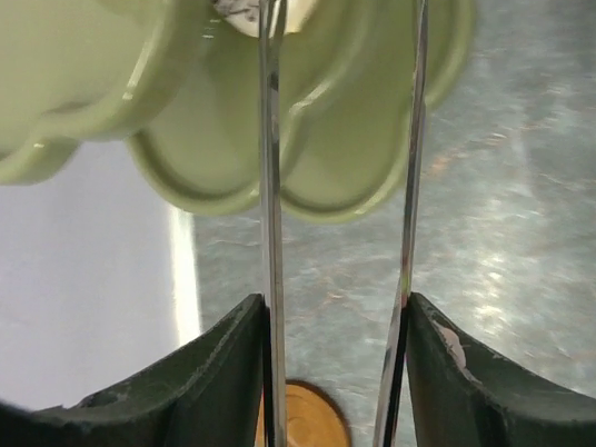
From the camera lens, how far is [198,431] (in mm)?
72

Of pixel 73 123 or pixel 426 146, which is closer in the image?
pixel 73 123

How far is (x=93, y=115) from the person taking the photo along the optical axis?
0.623ft

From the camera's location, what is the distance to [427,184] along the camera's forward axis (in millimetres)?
380

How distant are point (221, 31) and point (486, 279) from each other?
0.844 feet

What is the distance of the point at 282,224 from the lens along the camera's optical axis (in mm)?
459

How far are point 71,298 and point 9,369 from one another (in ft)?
0.269

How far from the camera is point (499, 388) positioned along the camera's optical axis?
2.87 inches

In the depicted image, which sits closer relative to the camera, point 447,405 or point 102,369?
point 447,405

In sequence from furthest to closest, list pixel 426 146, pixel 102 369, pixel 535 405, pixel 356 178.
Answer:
pixel 102 369, pixel 356 178, pixel 426 146, pixel 535 405

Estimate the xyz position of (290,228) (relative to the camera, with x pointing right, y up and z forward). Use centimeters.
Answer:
(-0.6, -0.5, 45.6)

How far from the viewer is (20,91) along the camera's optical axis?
22.5 centimetres

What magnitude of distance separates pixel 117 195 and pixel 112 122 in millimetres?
373

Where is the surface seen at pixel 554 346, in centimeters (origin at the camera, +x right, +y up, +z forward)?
(19.2, -9.2, 33.9)

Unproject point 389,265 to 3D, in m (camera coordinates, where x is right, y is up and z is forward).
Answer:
(0.079, -0.036, 0.405)

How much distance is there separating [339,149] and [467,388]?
0.346m

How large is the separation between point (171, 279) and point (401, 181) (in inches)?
12.49

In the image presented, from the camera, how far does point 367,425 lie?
0.433 metres

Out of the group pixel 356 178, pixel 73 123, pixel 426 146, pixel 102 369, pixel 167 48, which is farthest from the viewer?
pixel 102 369

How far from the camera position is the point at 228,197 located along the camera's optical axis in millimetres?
306

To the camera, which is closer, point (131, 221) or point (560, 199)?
point (560, 199)

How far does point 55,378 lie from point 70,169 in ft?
0.678

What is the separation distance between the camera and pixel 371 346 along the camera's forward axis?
422 mm
